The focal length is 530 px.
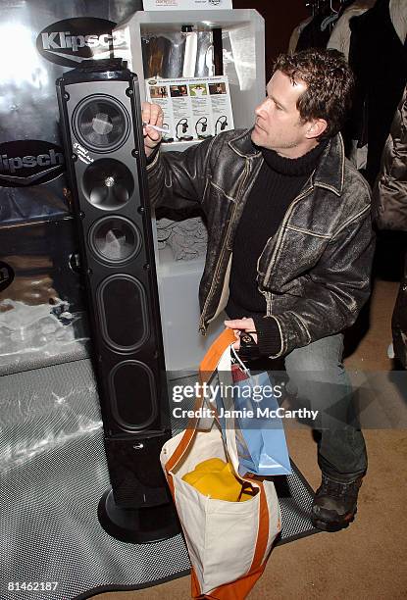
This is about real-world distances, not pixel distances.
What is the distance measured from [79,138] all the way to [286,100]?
0.54 meters

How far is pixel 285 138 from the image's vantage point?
1344 mm

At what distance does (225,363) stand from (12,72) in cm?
145

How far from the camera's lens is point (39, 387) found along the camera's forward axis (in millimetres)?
2168

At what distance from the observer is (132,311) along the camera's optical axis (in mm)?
1232

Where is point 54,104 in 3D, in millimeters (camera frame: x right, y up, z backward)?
(-568, 745, -2008)

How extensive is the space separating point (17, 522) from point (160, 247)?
1.16 meters

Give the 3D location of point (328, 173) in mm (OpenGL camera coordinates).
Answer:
(324, 330, -1371)

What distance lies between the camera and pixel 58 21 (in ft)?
6.30

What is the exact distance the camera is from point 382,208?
4.18 feet

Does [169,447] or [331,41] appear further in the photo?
[331,41]

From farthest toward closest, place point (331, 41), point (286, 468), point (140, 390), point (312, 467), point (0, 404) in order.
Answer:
point (331, 41)
point (0, 404)
point (312, 467)
point (140, 390)
point (286, 468)

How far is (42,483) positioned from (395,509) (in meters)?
1.08

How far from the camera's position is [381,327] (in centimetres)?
256

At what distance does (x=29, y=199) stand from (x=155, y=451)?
4.03ft

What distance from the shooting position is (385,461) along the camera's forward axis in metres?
1.73

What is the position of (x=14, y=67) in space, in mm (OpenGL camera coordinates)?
(-695, 856, -1937)

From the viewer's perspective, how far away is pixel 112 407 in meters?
1.32

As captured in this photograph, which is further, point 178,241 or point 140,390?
point 178,241

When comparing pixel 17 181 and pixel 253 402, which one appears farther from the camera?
pixel 17 181

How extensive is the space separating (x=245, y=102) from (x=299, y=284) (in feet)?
3.01

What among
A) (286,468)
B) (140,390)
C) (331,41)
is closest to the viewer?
(286,468)

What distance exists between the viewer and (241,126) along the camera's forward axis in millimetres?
2098
